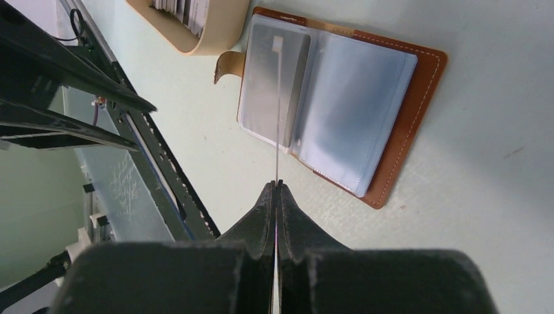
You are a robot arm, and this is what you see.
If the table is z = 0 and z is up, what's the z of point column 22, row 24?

0.152 metres

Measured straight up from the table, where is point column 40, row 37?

0.146 metres

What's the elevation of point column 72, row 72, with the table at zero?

0.136 metres

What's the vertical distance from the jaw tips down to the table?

0.075 metres

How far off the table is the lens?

0.173 metres

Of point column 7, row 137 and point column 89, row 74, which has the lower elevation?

Point column 89, row 74

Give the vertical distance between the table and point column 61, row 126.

0.147 metres

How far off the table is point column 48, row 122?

0.152 metres

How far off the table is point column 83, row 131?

0.138 metres

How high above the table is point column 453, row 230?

0.000 metres

